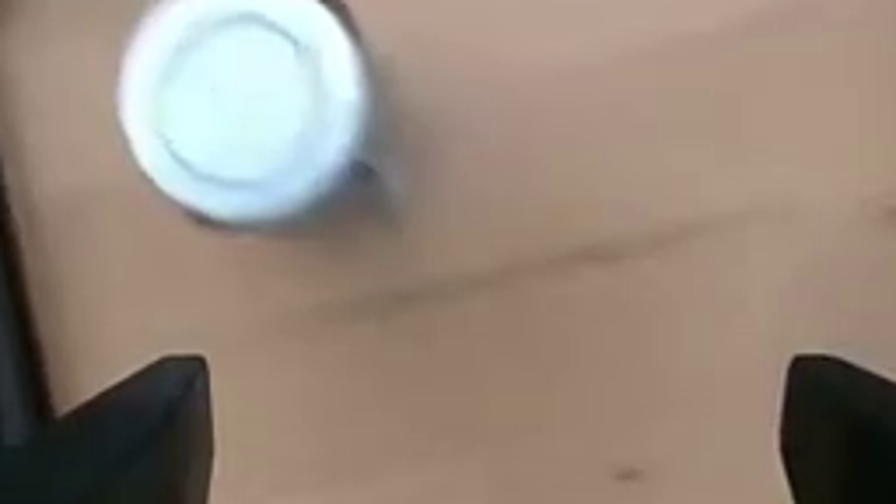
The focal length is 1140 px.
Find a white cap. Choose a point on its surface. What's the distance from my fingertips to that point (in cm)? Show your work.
Where the fingertips would meet: pixel (492, 423), depth ≈ 11.0 cm
White cap: pixel (243, 68), depth ≈ 20.1 cm
Forward = object depth − fingertip depth = 20.1 − 11.0 = 9.1 cm
Right of the fingertips ≈ -3.6 cm
Down from the fingertips ≈ -4.7 cm
Total distance = √(forward² + right² + down²) = √(9.1² + (-3.6)² + (-4.7)²) = 10.9 cm
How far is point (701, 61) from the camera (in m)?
0.298
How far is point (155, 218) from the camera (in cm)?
31.0
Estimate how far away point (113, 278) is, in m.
0.311
